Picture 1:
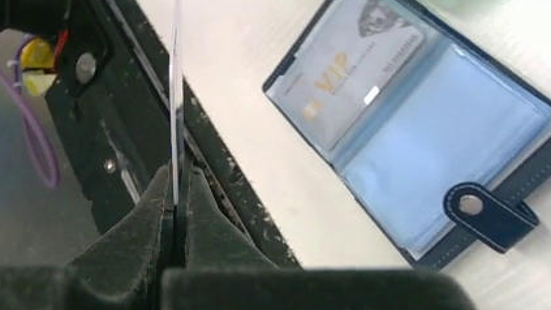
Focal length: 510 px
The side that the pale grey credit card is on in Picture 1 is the right.
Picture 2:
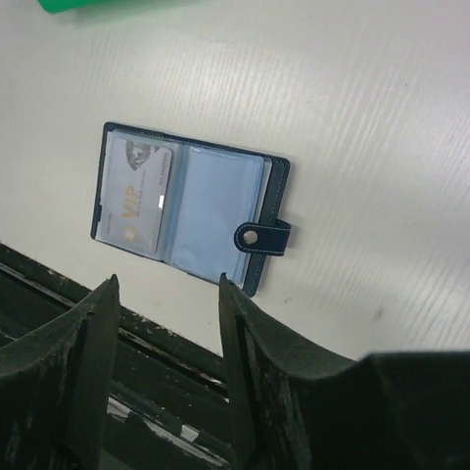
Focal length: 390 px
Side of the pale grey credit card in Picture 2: left.
